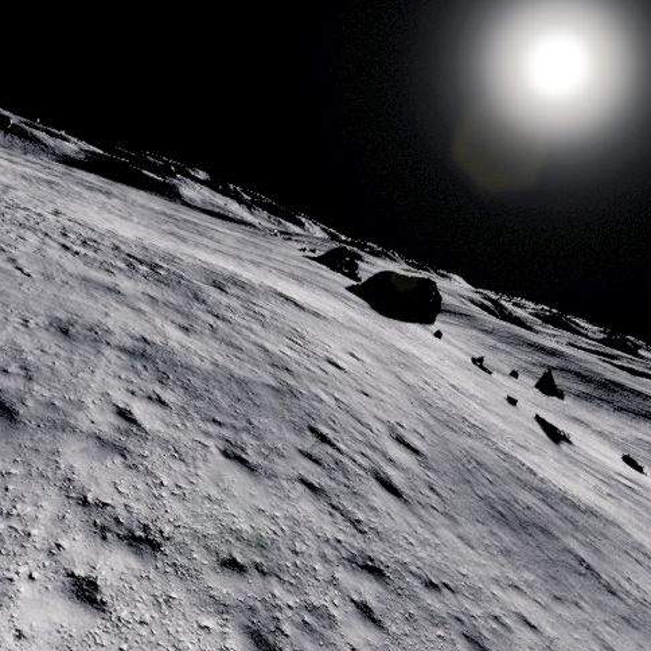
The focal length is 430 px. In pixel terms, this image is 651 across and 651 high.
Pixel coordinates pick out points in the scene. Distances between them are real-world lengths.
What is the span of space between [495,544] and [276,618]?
24.0ft

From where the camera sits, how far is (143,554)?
616cm

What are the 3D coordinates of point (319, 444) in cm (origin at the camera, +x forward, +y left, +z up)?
(1136, 11, -316)

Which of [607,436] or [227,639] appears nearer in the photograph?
[227,639]

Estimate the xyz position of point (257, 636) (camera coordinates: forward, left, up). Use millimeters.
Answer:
(5786, 883, -4180)

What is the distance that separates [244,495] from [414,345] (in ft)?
101

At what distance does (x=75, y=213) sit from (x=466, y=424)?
3130cm

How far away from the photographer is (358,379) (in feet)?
58.9

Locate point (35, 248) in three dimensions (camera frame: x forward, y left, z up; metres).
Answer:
(17.79, 11.05, 2.94)

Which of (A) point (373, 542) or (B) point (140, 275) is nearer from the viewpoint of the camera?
(A) point (373, 542)

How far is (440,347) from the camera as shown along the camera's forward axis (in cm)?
4706

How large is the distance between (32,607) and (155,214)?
7489 centimetres

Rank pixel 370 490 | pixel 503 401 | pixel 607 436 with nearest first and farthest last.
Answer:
1. pixel 370 490
2. pixel 503 401
3. pixel 607 436

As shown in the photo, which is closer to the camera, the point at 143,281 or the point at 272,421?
the point at 272,421

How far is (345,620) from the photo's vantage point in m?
6.63

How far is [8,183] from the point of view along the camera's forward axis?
141 ft

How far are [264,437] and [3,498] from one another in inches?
210

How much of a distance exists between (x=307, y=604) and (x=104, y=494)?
3525 mm

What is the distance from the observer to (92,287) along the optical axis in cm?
1580

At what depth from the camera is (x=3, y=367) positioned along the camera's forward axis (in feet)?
29.2

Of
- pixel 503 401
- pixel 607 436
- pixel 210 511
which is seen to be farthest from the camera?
pixel 607 436

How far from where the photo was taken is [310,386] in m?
14.6

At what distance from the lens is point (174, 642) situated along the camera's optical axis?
206 inches
